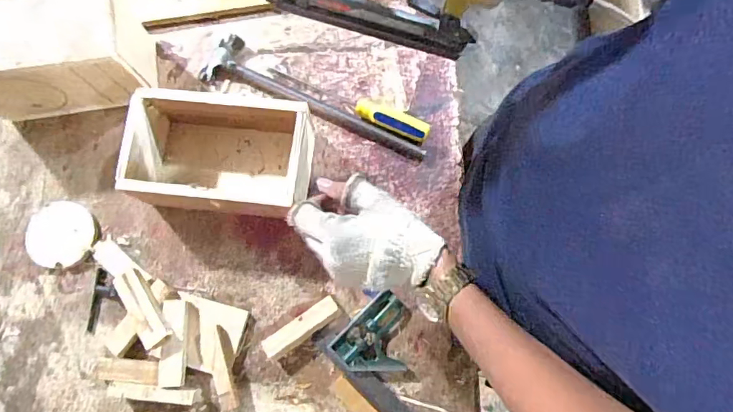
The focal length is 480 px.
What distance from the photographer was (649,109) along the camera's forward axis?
26.7cm

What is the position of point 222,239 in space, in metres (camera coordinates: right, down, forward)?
(-0.176, 0.041, 0.583)

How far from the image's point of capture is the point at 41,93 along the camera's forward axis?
0.552 metres

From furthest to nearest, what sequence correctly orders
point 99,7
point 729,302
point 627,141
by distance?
point 99,7 → point 627,141 → point 729,302

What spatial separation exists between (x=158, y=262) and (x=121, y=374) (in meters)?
0.129

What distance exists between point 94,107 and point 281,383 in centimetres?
41.4

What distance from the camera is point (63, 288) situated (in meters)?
0.566

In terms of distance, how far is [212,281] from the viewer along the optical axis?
0.570 m

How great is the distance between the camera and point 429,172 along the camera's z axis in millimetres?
602

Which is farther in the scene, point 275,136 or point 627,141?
point 275,136

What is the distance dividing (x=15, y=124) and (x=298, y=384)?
0.484 metres

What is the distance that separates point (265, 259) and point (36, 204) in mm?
290

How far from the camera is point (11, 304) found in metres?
0.559

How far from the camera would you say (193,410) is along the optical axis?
21.34 inches

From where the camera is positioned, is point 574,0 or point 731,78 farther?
point 574,0

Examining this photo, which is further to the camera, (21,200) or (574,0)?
(21,200)

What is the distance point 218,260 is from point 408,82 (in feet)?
1.079

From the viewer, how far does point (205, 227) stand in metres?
0.584

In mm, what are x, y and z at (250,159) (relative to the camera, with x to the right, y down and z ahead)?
(-145, -57, 594)

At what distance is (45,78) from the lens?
0.523 m

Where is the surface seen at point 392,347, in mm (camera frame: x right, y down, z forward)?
(31, 167, 560)

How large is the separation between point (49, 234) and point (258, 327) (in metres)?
0.273

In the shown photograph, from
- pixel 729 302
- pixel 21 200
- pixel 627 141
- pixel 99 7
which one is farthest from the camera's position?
pixel 21 200
